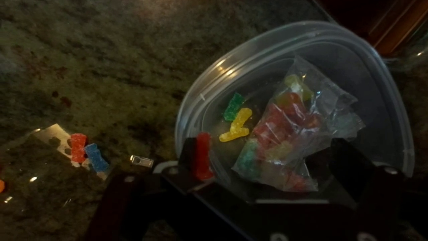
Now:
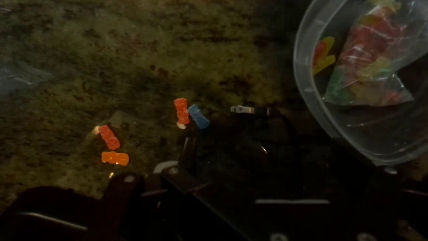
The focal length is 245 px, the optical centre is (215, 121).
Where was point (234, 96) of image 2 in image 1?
[142, 144]
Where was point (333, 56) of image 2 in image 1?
[246, 129]
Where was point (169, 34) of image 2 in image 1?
[81, 65]
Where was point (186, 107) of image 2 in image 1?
[83, 145]
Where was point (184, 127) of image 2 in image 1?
[77, 165]
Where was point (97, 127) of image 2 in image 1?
out of view
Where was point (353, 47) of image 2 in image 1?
[266, 124]
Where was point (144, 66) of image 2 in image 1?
[45, 90]
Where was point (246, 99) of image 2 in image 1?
[154, 150]
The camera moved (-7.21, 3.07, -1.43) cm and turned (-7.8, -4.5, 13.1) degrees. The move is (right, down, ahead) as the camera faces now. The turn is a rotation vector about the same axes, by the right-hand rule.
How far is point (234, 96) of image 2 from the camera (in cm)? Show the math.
In image 1: (142, 144)
Lens distortion: small
Corrected for the turn = (142, 144) rotated by (7.8, 4.5, -13.1) degrees = (166, 124)
Disparity in x = 166 - 234 = -68 px
Pixels from centre = 166 - 215 = -49 px
Depth = (focal length × move right - pixels from centre × move ahead) / disparity = (245 × (-7.21) - (-49) × (-1.43)) / (-68) = (-1766.45 - 70.07) / (-68) = -1836.52 / (-68) = 27.0 cm
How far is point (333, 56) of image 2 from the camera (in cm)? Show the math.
In image 1: (246, 129)
Lens distortion: small
Corrected for the turn = (246, 129) rotated by (7.8, 4.5, -13.1) degrees = (263, 86)
Disparity in x = 263 - 333 = -70 px
Pixels from centre = 263 - 215 = 48 px
Depth = (focal length × move right - pixels from centre × move ahead) / disparity = (245 × (-7.21) - 48 × (-1.43)) / (-70) = (-1766.45 - (-68.64)) / (-70) = -1697.81 / (-70) = 24.3 cm
